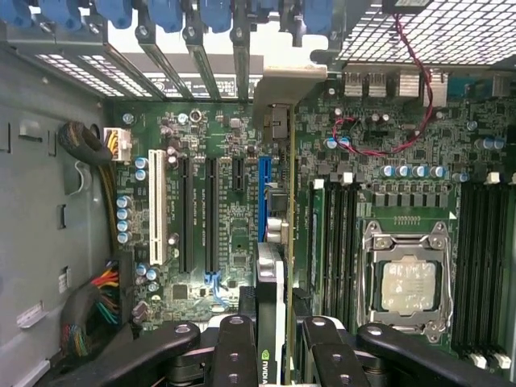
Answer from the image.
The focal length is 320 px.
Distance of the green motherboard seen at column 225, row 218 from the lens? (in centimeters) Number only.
25.0

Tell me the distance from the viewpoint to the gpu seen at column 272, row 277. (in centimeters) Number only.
12.9

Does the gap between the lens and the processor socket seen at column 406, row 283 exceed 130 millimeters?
Yep

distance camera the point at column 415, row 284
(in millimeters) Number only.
252

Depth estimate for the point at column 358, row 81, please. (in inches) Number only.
9.0

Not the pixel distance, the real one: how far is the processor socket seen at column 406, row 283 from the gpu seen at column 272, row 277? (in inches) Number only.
6.7

